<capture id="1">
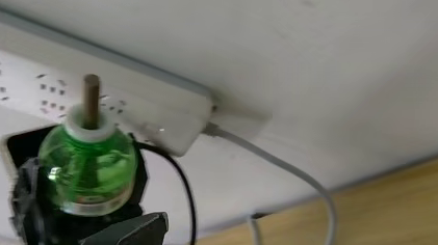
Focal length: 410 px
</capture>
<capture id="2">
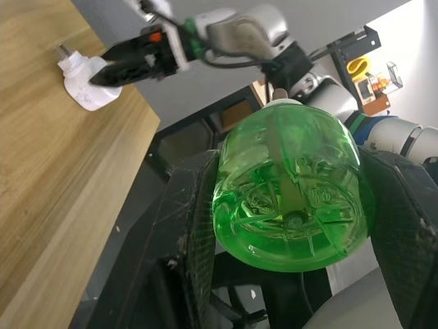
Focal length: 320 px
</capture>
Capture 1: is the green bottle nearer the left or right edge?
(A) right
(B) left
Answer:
(B)
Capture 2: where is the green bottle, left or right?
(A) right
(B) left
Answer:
(A)
